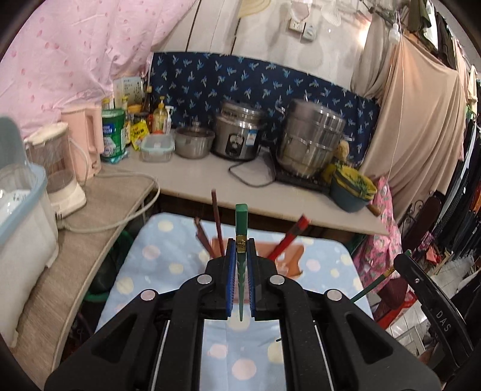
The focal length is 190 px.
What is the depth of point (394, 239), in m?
0.790
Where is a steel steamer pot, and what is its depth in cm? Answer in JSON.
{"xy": [310, 138], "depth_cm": 68.9}
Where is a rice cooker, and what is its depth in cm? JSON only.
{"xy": [239, 132], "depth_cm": 77.5}
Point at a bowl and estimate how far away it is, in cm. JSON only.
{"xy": [194, 141], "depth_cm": 74.8}
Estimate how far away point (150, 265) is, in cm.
38.3
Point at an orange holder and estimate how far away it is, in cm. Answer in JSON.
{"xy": [289, 259], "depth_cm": 37.7}
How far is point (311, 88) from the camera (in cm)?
87.2
